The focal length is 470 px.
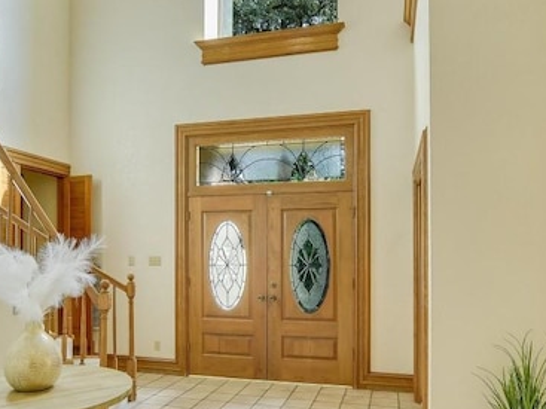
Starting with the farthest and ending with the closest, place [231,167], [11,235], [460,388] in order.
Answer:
[231,167] → [11,235] → [460,388]

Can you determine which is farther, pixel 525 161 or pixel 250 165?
pixel 250 165

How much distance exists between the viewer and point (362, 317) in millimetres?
4492

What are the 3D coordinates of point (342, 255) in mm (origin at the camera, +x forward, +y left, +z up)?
(4651, -702, -523)

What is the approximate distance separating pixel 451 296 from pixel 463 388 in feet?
1.73

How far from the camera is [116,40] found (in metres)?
5.59

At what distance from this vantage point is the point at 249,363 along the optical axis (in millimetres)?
4762

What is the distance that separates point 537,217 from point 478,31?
109 centimetres

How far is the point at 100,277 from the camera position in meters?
4.07

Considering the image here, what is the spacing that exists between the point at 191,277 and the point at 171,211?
29.8 inches

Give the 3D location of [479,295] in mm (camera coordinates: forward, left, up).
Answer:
(2584, -1162, -517)

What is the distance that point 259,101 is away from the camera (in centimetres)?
505

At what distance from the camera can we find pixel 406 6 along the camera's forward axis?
445 centimetres

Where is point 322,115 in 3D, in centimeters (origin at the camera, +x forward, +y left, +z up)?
(482, -49, 87)

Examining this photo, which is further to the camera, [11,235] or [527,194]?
[11,235]

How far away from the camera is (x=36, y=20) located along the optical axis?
5280mm

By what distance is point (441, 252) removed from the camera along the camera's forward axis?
266cm

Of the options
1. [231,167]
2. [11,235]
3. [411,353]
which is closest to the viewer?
[11,235]

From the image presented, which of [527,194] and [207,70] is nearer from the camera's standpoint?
[527,194]

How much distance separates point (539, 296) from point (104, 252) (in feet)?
14.5

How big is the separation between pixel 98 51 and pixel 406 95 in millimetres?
3537

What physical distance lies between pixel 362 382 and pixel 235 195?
7.61 feet

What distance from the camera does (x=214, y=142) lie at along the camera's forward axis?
514 cm
